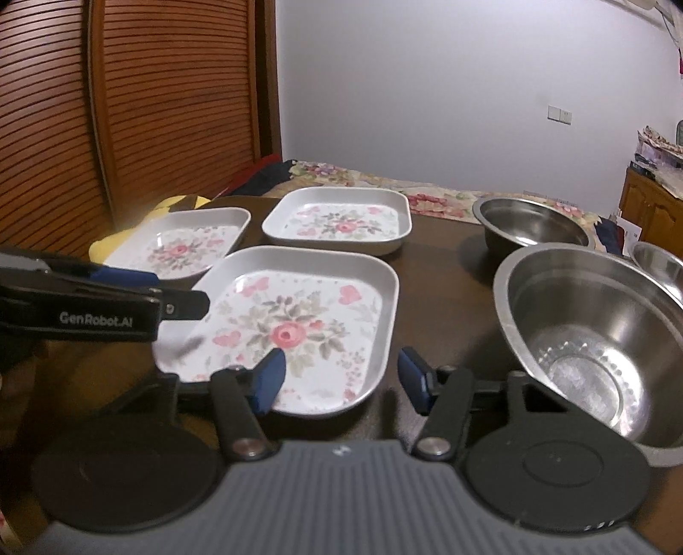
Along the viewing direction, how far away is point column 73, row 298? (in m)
about 0.083 meters
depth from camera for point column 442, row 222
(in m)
about 0.347 meters
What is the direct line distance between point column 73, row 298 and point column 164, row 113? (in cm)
about 92.7 centimeters
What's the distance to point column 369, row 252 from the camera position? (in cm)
about 27.5 centimeters
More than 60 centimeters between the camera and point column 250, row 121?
yes
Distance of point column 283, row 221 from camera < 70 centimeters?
yes
